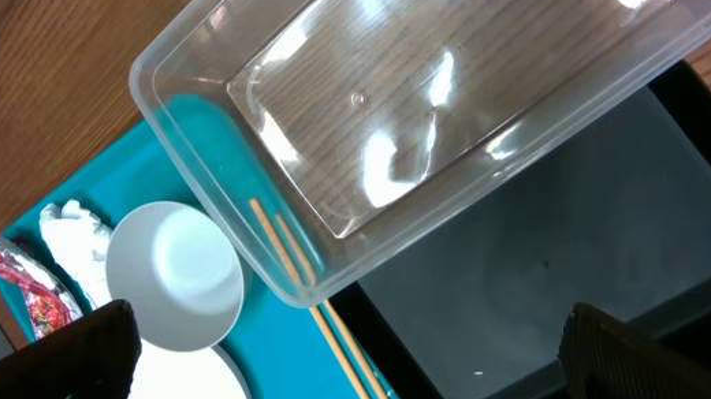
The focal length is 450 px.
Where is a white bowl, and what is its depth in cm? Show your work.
Pixel: (174, 267)
Opposite edges: (130, 213), (222, 339)
Size in pixels = sqrt((222 - 130)^2 + (339 - 213)^2) = 156 px
Actual size ≈ 12.4 cm
Distance = focal length * actual size / size in pixels = 450 * 12.4 / 156 = 35.8 cm
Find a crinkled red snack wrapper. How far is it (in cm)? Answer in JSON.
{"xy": [3, 260], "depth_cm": 39.2}
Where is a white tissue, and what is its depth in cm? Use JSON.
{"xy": [75, 235], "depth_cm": 38.4}
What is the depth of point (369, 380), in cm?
35.7
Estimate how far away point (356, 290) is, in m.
0.353
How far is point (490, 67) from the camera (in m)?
0.315
